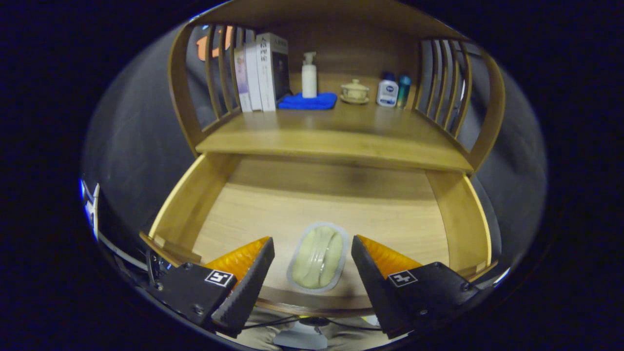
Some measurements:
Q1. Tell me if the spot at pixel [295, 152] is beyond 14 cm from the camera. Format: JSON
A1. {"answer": true}

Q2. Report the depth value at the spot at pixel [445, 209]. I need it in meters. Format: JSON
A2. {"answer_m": 0.234}

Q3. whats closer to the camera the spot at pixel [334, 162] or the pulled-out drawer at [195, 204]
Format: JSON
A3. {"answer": "pulled-out drawer at [195, 204]"}

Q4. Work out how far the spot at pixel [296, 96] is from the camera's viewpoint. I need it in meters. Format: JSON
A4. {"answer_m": 0.401}

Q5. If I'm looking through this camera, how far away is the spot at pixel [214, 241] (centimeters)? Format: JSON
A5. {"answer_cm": 21.0}

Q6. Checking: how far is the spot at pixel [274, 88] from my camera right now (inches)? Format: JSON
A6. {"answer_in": 12.3}

